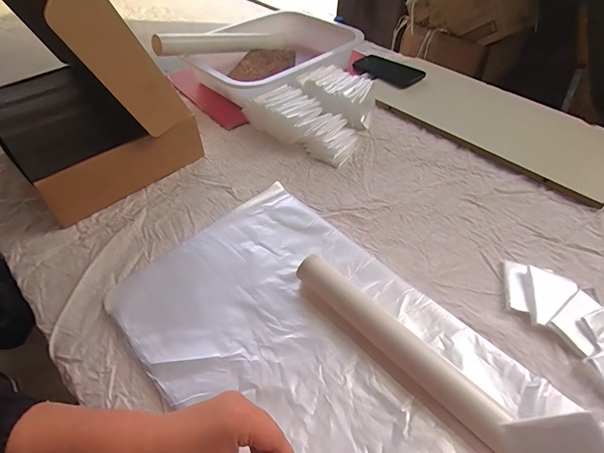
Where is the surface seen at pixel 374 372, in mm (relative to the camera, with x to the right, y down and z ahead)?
(80, 162, 401)

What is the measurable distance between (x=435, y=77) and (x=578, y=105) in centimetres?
113.4

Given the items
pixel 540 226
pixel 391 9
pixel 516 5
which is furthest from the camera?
pixel 391 9

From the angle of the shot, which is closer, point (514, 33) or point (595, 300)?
point (595, 300)

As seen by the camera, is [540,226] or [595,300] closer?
[595,300]

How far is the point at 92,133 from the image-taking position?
678 mm

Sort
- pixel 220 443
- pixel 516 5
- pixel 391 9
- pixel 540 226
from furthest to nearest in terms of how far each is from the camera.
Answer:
pixel 391 9, pixel 516 5, pixel 540 226, pixel 220 443

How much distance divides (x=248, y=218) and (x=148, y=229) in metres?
0.152

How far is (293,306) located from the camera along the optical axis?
0.453 m

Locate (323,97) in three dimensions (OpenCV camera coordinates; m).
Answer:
(0.041, -0.244, 0.680)

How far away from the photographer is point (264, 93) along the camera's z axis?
685 millimetres

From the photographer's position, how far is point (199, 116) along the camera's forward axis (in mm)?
731

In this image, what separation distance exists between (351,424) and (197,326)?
20.6 cm

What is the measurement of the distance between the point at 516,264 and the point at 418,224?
14.2 centimetres

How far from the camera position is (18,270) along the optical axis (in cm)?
51.2

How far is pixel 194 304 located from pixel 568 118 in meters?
0.800

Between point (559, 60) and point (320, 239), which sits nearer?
point (320, 239)

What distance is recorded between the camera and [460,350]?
1.369 feet

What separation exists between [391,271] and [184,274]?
0.280 meters

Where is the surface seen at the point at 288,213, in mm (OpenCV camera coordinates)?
(-21, -19, 557)

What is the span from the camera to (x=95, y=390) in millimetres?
399

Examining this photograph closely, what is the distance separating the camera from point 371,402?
38.3 cm

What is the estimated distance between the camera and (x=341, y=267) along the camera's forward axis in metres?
0.485
